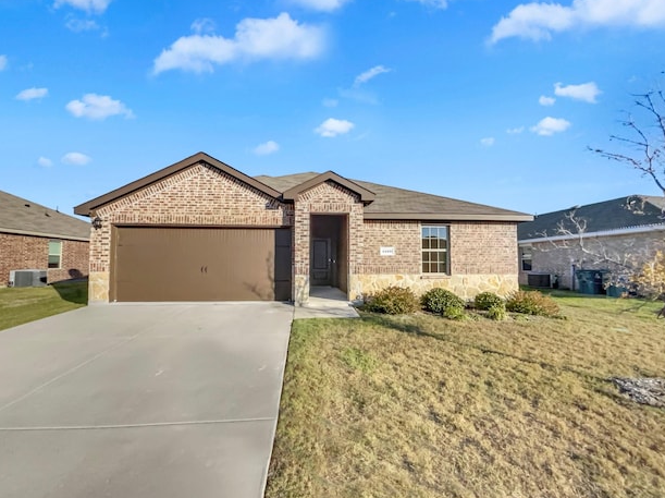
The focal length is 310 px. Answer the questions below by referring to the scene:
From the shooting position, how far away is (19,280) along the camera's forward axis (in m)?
15.3

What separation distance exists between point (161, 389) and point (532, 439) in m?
4.44

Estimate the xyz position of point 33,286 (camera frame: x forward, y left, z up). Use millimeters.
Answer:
(15553, 15291, -1893)

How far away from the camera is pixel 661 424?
11.6 feet

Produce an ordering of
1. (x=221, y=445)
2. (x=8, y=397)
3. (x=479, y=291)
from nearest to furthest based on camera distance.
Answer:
(x=221, y=445)
(x=8, y=397)
(x=479, y=291)

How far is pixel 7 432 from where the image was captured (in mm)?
3177

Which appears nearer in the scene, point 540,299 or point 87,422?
point 87,422

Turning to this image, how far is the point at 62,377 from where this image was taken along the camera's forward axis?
4.45m

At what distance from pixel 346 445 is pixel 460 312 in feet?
20.3

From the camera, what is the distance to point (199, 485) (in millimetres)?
2484

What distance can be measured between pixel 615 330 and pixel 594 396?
4671mm

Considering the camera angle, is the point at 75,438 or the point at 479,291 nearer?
the point at 75,438

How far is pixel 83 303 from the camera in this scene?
10268 millimetres

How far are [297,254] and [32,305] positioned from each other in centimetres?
883

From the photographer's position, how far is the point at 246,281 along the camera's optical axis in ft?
34.4

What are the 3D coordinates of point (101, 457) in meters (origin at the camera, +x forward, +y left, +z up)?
(2.82, 2.12, -1.91)

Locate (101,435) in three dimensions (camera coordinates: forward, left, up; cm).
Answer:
(313, 236, -190)

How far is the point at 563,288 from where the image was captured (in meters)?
16.4

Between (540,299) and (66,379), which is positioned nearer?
(66,379)

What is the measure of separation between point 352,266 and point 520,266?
1466 centimetres

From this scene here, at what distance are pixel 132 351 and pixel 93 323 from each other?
117 inches

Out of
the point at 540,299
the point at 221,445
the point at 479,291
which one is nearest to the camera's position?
the point at 221,445

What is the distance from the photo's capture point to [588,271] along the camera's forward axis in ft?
47.8
